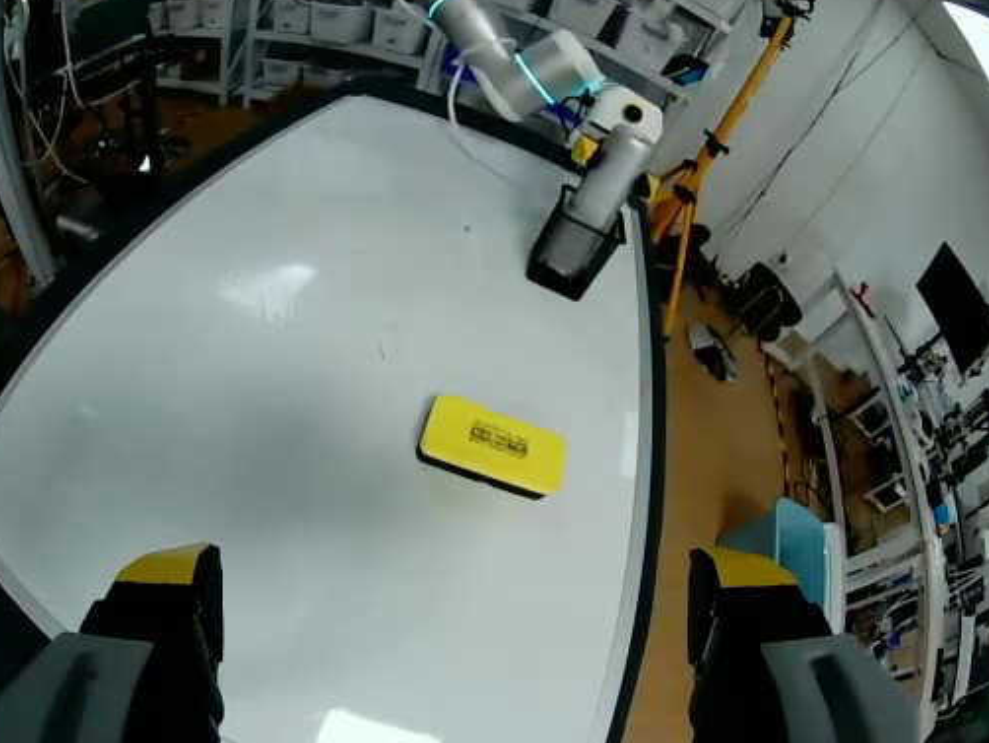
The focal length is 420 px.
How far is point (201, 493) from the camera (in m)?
0.245
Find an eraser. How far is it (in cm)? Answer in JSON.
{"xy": [493, 444], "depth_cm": 30.4}
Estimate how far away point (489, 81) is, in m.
0.464
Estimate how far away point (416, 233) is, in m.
0.455
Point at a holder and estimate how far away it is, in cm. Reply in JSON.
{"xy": [576, 247], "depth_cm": 41.8}
